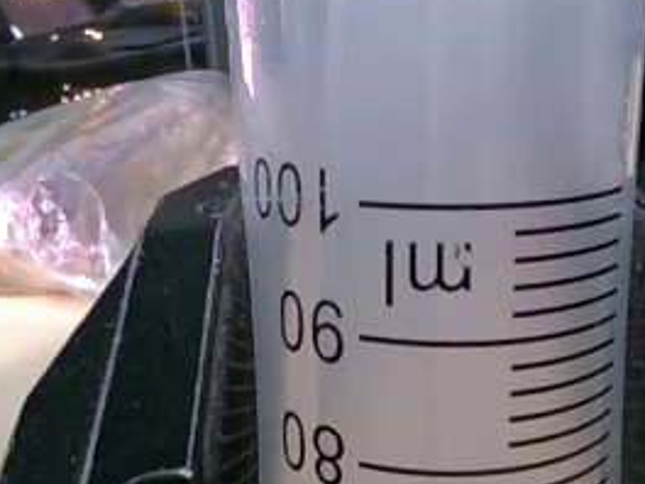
- What's the distance from my viewpoint to the spot at <504, 363>?
A) 1.8 centimeters
B) 3.7 centimeters
C) 7.3 centimeters
D) 14.5 centimeters
- C
- For this image, determine the depth of the spot at <291, 358>.
A) 4.4 centimeters
B) 7.7 centimeters
- B
- The syringe at <438, 309> closer than 5 centimeters to the lens?
A) No
B) Yes
- A
- At what distance from the camera does the spot at <313, 216> appear?
A) 5.0 centimeters
B) 7.3 centimeters
- B
- What is the distance between the camera and the spot at <272, 326>?
A) 20.4 centimeters
B) 7.7 centimeters
C) 12.6 centimeters
- B
- Camera-to-spot at <367, 436> range?
A) 7.6 centimeters
B) 14.9 centimeters
- A
